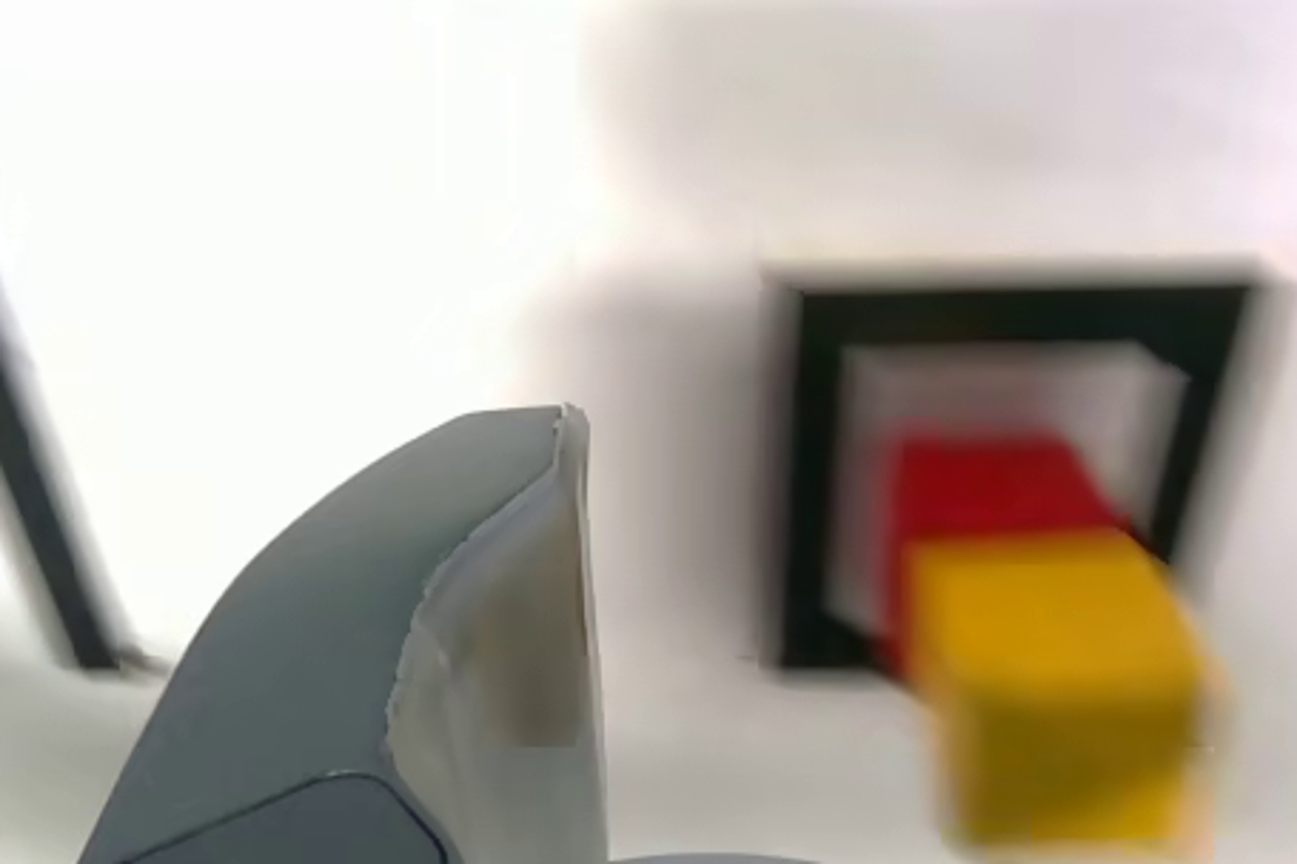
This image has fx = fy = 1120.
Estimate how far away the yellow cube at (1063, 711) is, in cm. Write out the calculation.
Actual size ≈ 5.9 cm
Edges: (1056, 537), (1070, 845)
Apparent size = √((1070 - 1056)² + (845 - 537)²) = 308 px
Depth = focal length × actual size / apparent size = 1120 × 5.9 / 308 = 21.5 cm
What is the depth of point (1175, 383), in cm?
23.0
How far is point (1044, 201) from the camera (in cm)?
21.2
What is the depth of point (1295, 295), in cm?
21.7
